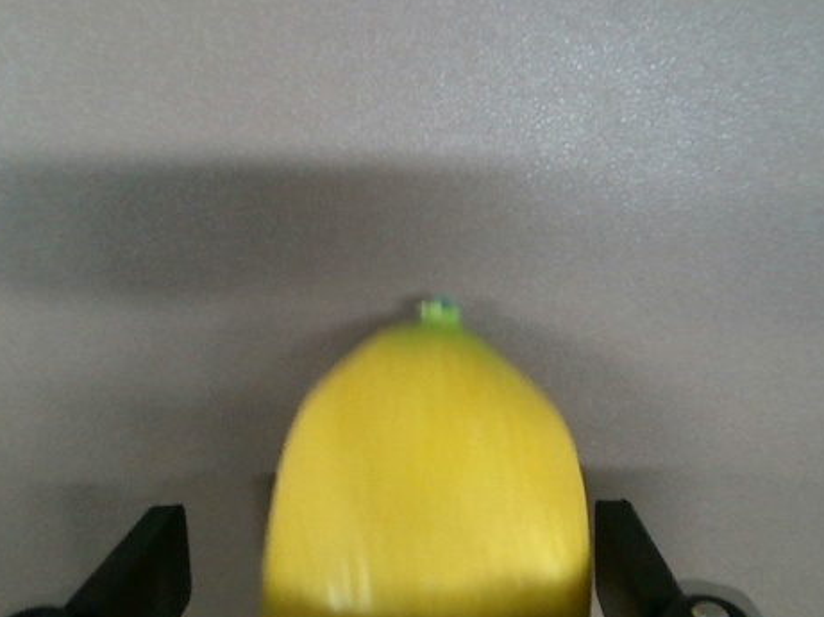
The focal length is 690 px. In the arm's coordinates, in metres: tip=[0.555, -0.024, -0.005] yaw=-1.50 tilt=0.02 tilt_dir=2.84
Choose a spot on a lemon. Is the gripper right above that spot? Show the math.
Lemon: pixel (426, 517)
Spot straight below the gripper: (393, 512)
Gap right in the image ≈ 0.009 m
Gap up in the image ≈ 0.024 m
Image right, in the arm's axes = (cos(yaw), sin(yaw)) = (cos(-1.50), sin(-1.50)) = (0.071, -0.997)
Image up, in the arm's axes = (-sin(yaw), cos(yaw)) = (0.997, 0.071)
Move = gap right × image right + gap up × image up = 0.009 × (0.071, -0.997) + 0.024 × (0.997, 0.071) = (0.025, -0.007) m
Goal = tip + move = (0.555, -0.024) + (0.025, -0.007) = (0.580, -0.031) m
Distance to move = √(0.025² + (-0.007)²) = 0.026 m
Lined up (within 0.02 m)? 0.026 ≥ 0.02, so no
